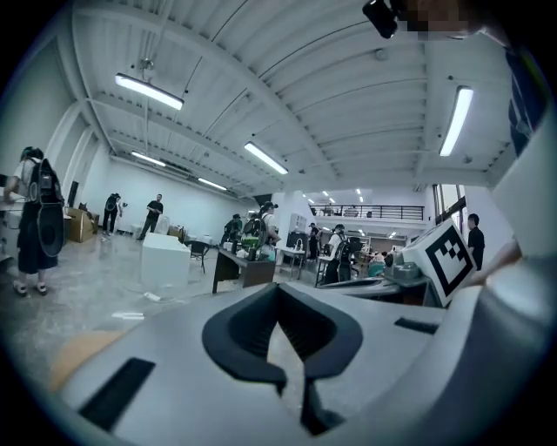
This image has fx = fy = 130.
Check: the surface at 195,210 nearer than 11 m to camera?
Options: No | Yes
Yes
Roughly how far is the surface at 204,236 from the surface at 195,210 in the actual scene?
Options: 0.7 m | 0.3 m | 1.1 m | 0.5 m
1.1 m
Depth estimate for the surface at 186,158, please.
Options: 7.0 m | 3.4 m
3.4 m
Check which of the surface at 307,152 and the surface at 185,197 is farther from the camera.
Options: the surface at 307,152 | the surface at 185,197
the surface at 185,197
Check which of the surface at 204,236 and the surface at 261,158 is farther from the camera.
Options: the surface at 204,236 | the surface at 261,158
the surface at 204,236
